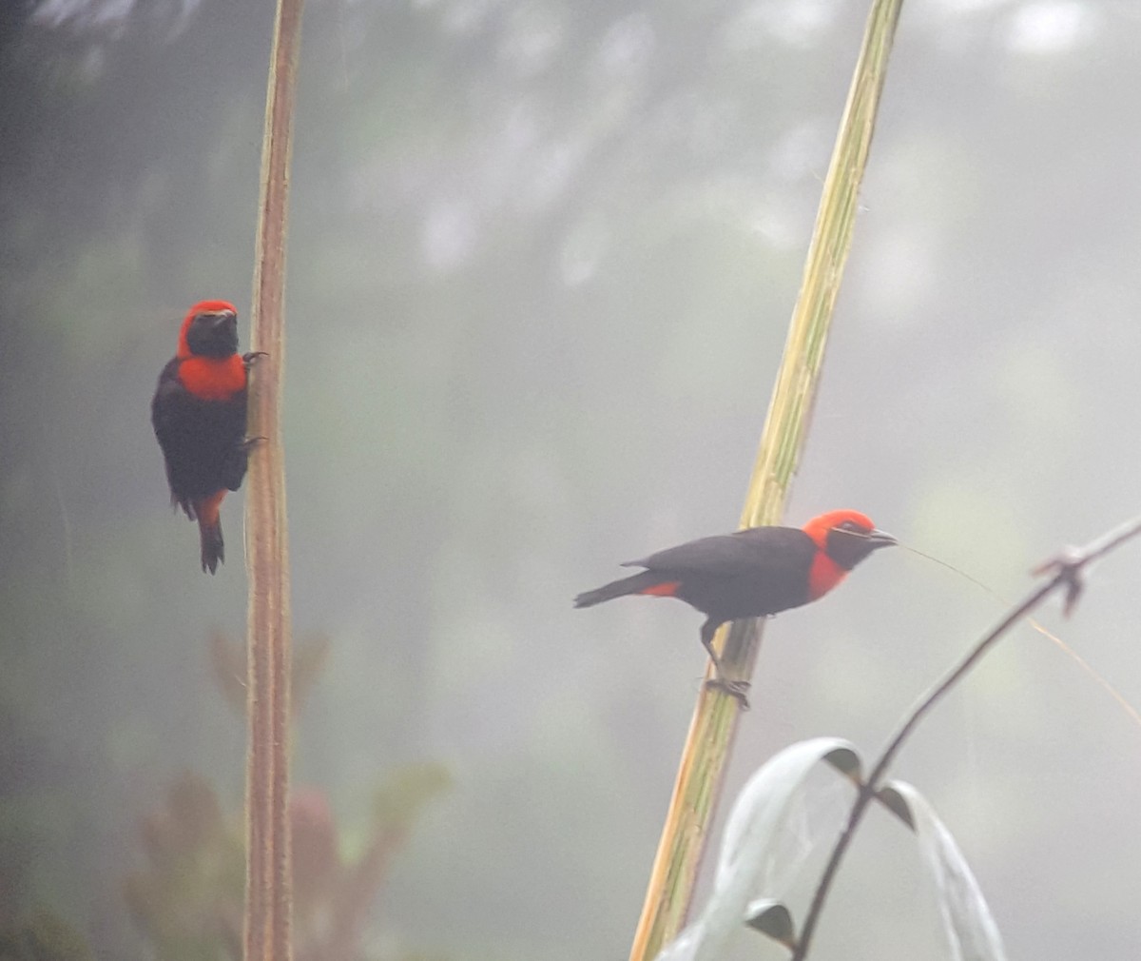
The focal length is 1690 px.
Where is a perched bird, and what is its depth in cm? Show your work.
Position in the image: (749, 572)
Endpoints: (576, 606), (894, 538)
Size in the image = √((894 − 576)² + (606 − 538)²) = 325 px
Actual size ≈ 14.5 cm
Distance = focal length × actual size ÷ size in the image = 1690 × 14.5 ÷ 325 = 75.4 cm
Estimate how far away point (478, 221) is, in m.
0.92
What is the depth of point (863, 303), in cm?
77.2
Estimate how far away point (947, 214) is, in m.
0.76
